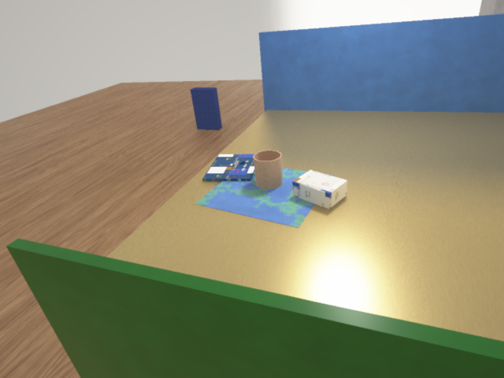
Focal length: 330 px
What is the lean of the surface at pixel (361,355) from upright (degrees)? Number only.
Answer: 0
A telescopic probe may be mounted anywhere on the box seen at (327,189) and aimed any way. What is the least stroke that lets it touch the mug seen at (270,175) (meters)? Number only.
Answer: 0.058
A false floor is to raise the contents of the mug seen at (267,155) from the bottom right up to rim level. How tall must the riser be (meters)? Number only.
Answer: 0.079
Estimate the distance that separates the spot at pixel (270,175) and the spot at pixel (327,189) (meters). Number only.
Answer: 0.158
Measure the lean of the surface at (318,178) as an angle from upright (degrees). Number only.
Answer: 90
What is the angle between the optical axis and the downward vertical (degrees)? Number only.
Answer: 61
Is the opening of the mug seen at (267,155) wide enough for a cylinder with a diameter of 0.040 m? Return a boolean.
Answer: True
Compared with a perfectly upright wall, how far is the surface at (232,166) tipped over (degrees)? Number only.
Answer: 90
